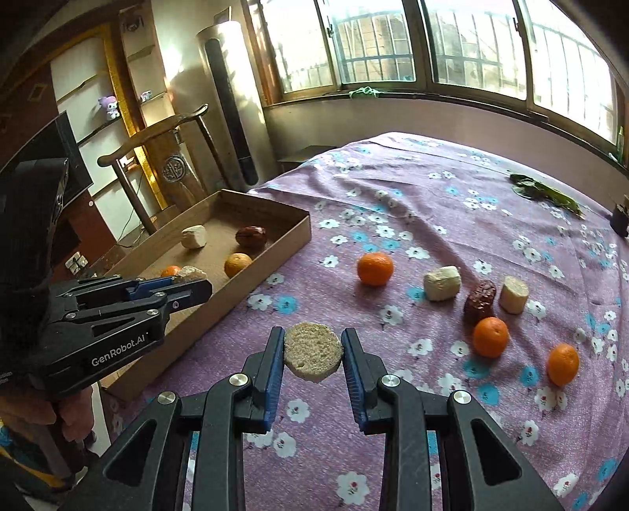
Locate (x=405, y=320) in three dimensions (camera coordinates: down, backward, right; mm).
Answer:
(44, -201, 85)

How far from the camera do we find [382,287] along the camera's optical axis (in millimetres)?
234

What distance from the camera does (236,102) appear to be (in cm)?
143.9

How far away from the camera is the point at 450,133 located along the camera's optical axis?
0.972 meters

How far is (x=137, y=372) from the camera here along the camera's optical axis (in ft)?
0.545

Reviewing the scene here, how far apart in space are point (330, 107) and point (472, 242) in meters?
1.572

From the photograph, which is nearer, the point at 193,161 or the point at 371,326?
the point at 371,326

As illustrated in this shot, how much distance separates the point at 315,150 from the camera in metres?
1.587

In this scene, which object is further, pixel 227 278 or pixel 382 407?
pixel 227 278

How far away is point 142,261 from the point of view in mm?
318

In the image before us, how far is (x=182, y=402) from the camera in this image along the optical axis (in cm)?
6.7

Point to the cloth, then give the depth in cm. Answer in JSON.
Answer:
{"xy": [393, 204], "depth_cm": 32.2}

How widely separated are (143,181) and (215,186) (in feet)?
2.198

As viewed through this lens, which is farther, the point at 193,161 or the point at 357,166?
the point at 193,161

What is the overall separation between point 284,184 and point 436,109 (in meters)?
1.104

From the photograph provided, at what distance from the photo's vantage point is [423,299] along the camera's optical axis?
8.47 inches

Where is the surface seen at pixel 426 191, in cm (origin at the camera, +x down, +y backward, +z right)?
(-13.2, -34.8, 19.0)

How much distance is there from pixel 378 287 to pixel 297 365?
15.1 centimetres

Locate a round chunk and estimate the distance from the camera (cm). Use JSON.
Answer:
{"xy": [313, 351], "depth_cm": 10.9}
